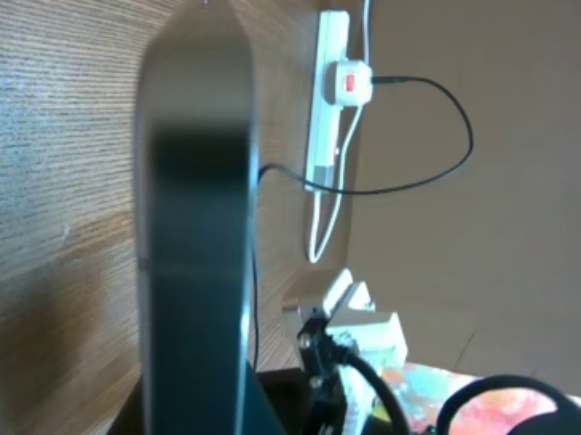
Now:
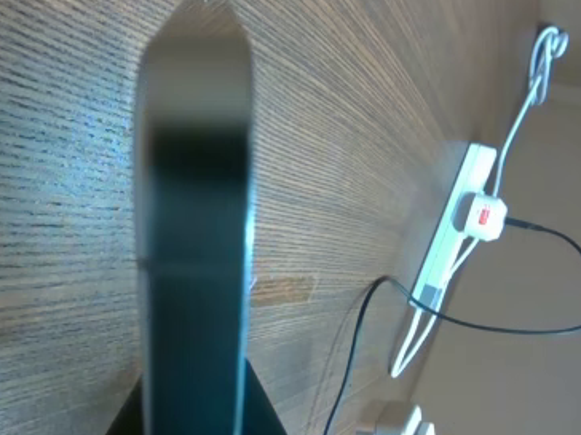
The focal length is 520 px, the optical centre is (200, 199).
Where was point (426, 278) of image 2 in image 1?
[314, 158]
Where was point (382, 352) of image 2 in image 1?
[293, 245]
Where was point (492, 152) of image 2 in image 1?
[343, 15]
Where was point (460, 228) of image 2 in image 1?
[331, 101]
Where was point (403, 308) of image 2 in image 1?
[300, 196]
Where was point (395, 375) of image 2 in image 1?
[314, 260]
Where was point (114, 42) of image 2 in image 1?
out of view
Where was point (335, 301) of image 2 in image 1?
hidden
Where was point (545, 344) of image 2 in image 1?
[446, 186]
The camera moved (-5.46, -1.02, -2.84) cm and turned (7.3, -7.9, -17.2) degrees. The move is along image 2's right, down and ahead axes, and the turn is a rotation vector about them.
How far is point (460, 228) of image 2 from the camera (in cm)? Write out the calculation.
Match in image 1: (331, 101)
Lens distortion: small
Corrected for the turn = (331, 101) rotated by (-7.3, 7.9, 17.2) degrees = (422, 220)
Parallax in x = 422 - 460 = -38 px
Pixels from centre = 422 - 200 = 222 px
Depth = (focal length × move right - pixels from centre × move ahead) / parallax = (520 × (-5.46) - 222 × (-2.84)) / (-38) = (-2839.2 - (-630.48)) / (-38) = -2208.72 / (-38) = 58.1 cm
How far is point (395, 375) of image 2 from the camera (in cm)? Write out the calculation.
Match in image 1: (314, 260)
Lens distortion: small
Corrected for the turn = (314, 260) rotated by (-7.3, 7.9, 17.2) degrees = (360, 376)
Parallax in x = 360 - 395 = -35 px
Pixels from centre = 360 - 200 = 160 px
Depth = (focal length × move right - pixels from centre × move ahead) / parallax = (520 × (-5.46) - 160 × (-2.84)) / (-35) = (-2839.2 - (-454.4)) / (-35) = -2384.8 / (-35) = 68.1 cm
